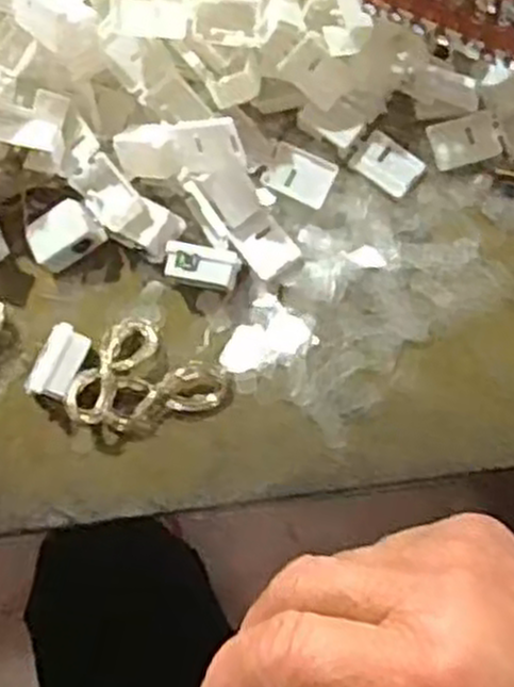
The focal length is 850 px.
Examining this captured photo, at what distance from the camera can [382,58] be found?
328 mm

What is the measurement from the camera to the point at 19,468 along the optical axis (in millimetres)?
335

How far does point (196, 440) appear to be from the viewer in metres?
0.329

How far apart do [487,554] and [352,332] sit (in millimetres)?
119

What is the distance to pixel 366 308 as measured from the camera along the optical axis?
0.331 meters

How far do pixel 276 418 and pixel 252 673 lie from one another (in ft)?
0.378

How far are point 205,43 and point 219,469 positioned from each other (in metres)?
0.161

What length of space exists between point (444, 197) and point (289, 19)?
0.308 feet

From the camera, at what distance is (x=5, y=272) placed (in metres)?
0.350

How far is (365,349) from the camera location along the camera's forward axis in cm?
32.8

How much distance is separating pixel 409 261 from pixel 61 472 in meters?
0.154

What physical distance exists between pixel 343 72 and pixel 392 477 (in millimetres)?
157

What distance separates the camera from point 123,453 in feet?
1.090

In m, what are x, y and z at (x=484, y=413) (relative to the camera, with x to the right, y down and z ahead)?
(0.086, 0.026, 0.320)

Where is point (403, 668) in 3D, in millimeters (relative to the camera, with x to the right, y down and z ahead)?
(34, 74, 204)

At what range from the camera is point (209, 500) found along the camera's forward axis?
0.327 meters

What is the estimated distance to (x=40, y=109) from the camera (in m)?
0.324

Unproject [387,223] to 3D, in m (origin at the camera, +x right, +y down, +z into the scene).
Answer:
(0.053, -0.048, 0.336)
